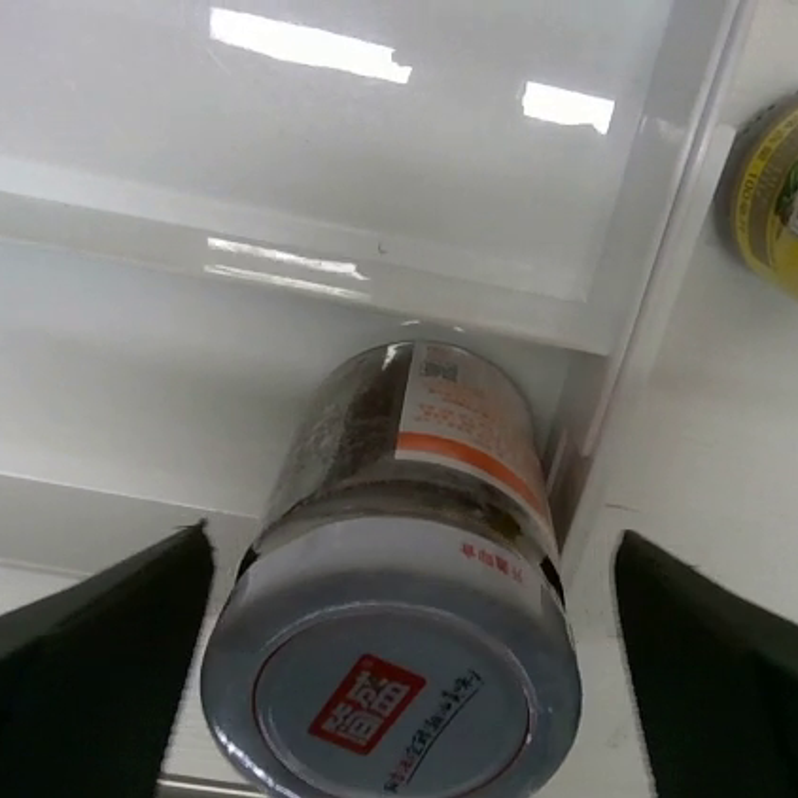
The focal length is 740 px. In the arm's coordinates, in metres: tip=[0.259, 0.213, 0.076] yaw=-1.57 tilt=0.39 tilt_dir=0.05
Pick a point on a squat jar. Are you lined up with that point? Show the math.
Squat jar: at (407, 624)
Where the gripper would land: (411, 547)
Gap right in the picture ≈ 0.002 m
Gap up in the picture ≈ 0.014 m, ignoring height (the point only appears below the landing spot because of the viewpoint)
Picture right, in the arm's axes = (cos(yaw), sin(yaw)) = (cos(-1.57), sin(-1.57)) = (0.001, -1.000)
Picture up, in the arm's axes = (-sin(yaw), cos(yaw)) = (1.000, 0.001)
Move = gap right * picture right + gap up * picture up = 0.002 * (0.001, -1.000) + 0.014 * (1.000, 0.001) = (0.014, -0.002) m
Target = tip + move = (0.259, 0.213) + (0.014, -0.002) = (0.273, 0.211) m
Length of the move = sqrt(0.014^2 + (-0.002)^2) = 0.014 m
Lined up (within 0.02 m)? 0.014 < 0.02, so yes
